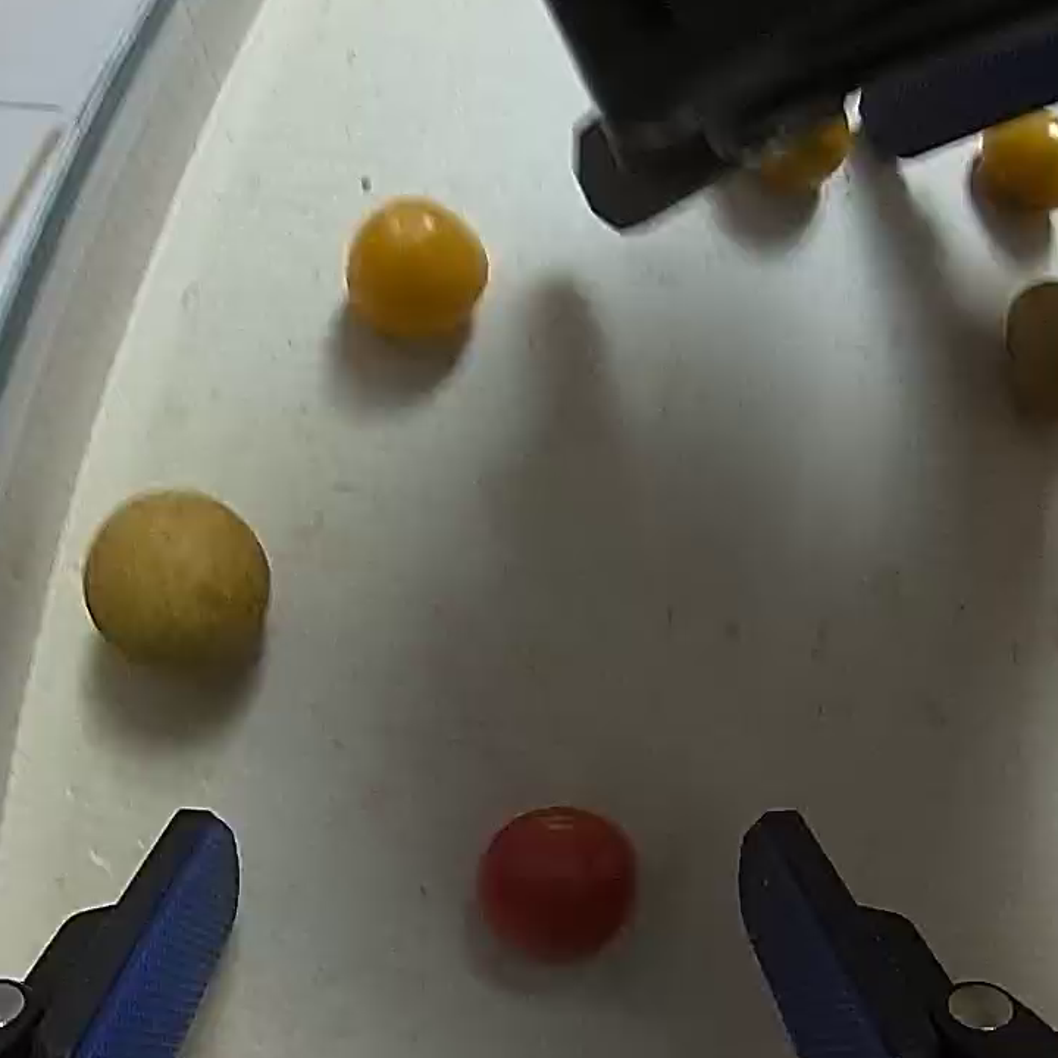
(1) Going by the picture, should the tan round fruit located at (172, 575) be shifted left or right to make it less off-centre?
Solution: Right
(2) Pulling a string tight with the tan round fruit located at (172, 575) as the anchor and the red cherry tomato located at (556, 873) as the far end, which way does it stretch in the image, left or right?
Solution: Right
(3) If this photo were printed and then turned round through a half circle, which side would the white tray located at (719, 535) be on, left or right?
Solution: Left
